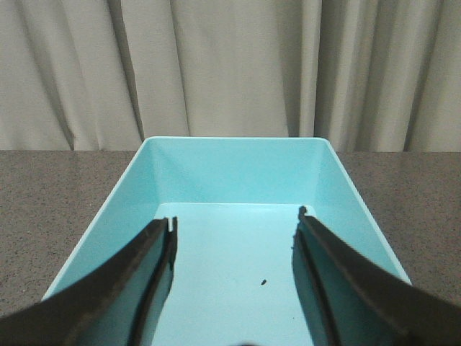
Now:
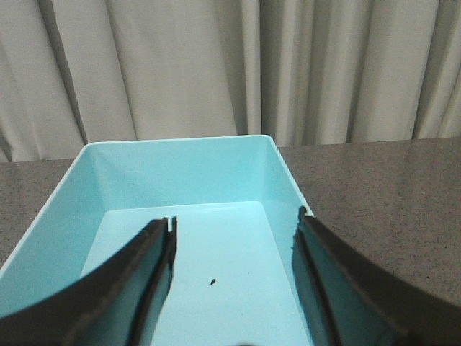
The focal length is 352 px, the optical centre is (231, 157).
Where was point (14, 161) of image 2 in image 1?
[75, 149]
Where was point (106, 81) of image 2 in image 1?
[165, 78]
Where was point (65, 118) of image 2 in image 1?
[124, 112]
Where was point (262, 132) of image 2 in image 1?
[315, 135]
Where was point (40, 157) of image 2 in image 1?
[100, 147]
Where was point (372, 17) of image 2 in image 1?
[440, 20]
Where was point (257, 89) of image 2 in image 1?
[312, 91]
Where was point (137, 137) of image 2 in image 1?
[190, 133]
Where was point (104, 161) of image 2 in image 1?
[162, 155]
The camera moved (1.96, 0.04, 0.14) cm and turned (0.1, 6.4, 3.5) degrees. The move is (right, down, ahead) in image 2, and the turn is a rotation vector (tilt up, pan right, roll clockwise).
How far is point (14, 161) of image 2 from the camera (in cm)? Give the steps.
Same point in image 1: (75, 149)
Lens distortion: small
With the camera's turn undone = (75, 149) rotated by (-0.1, -6.4, -3.5) degrees = (25, 161)
Shift in x = 25 - 14 = 11 px
Pixels from centre = 25 - 231 = -206 px
Depth = (focal length · move right - pixels from centre · move ahead) / shift = (352 · 1.96 - (-206) · 0.14) / 11 = (689.92 - (-28.84)) / 11 = 718.76 / 11 = 65.3 cm
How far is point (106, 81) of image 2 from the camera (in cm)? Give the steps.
Same point in image 1: (165, 78)
Lens distortion: small
With the camera's turn undone = (165, 78) rotated by (-0.1, -6.4, -3.5) degrees = (118, 82)
Shift in x = 118 - 106 = 12 px
Pixels from centre = 118 - 231 = -113 px
Depth = (focal length · move right - pixels from centre · move ahead) / shift = (352 · 1.96 - (-113) · 0.14) / 12 = (689.92 - (-15.82)) / 12 = 705.74 / 12 = 58.8 cm
